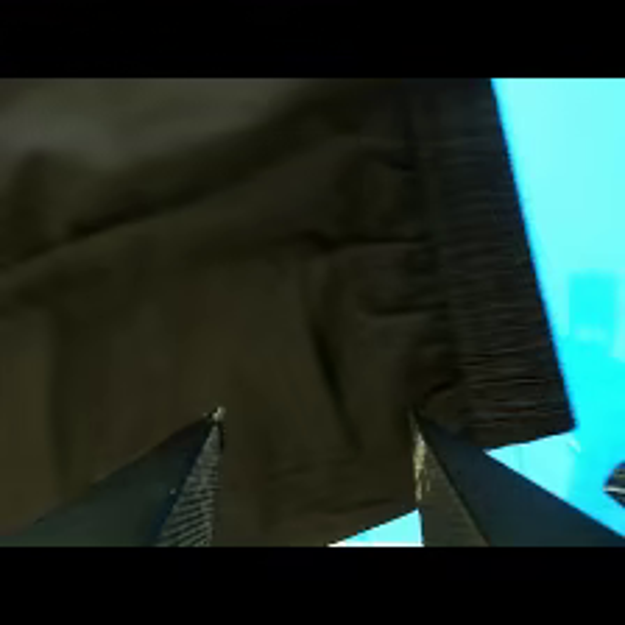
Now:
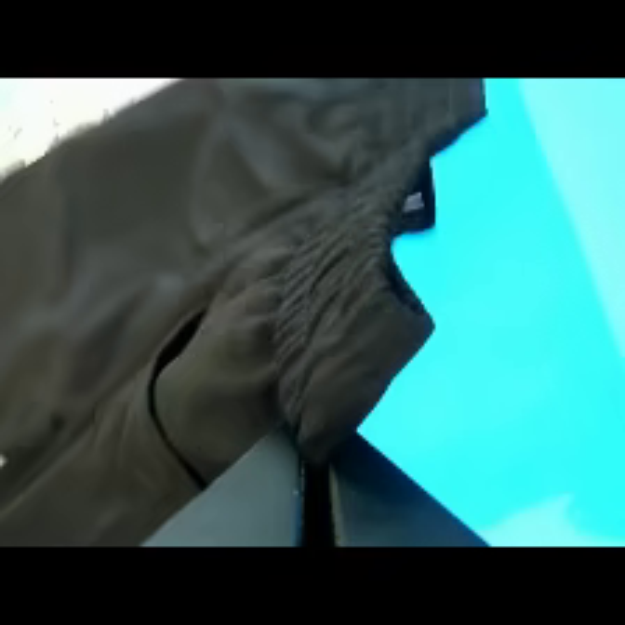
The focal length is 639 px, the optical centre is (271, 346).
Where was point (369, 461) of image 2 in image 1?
on the gripper
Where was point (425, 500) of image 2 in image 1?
on the gripper
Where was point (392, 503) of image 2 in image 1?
on the gripper
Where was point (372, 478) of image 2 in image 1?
on the gripper
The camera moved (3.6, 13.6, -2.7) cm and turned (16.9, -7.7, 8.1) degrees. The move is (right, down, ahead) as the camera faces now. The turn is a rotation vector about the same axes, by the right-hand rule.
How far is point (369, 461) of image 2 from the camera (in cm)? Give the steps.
In image 1: it moves with the camera, so can't triangulate
Estimated depth ≈ 13.2 cm
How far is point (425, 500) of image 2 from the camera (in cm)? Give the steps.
In image 1: it moves with the camera, so can't triangulate
Estimated depth ≈ 11.5 cm
